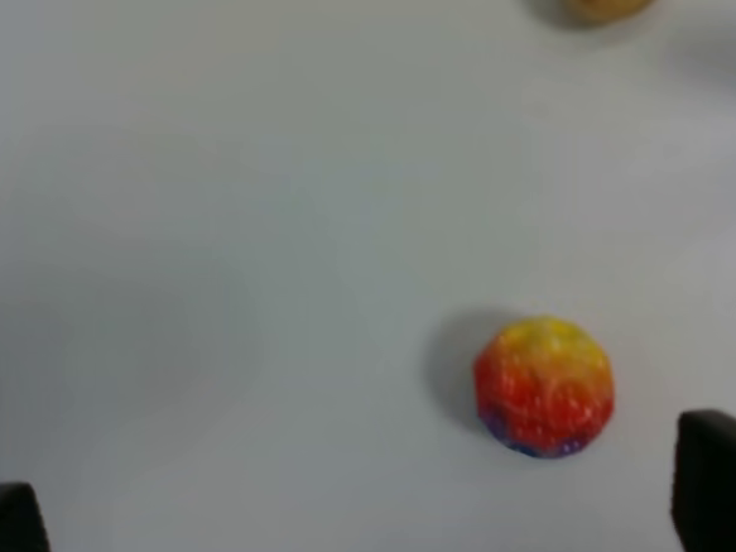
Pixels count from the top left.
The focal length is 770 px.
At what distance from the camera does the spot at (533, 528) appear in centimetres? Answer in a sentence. The spot at (533, 528) sits about 38.7 cm away.
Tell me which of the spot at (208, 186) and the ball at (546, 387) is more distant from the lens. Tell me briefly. The spot at (208, 186), by depth.
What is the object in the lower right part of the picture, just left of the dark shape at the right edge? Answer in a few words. A multicoloured, dimpled ball
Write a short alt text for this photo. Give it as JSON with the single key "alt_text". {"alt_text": "A red, yellow and blue faceted ball on a pale grey surface, with a tan object partly in view at the top and dark gripper tips at the bottom corners."}
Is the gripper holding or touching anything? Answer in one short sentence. No, the gripper is open and doesn't appear to be holding anything.
